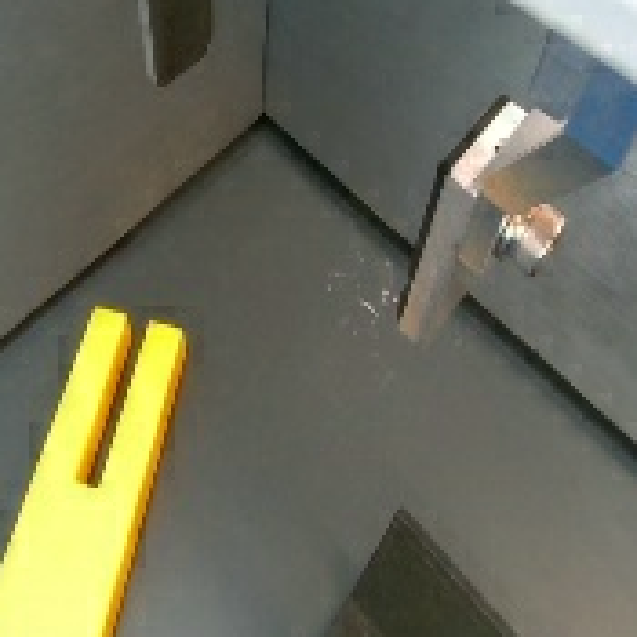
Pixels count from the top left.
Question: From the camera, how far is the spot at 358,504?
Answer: 29.6 cm

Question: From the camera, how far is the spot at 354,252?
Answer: 36.6 cm

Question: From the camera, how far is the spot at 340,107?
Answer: 37.9 cm

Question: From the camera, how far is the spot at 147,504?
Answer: 28.0 cm

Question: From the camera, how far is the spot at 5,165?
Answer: 29.7 cm

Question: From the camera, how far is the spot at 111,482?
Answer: 26.5 cm

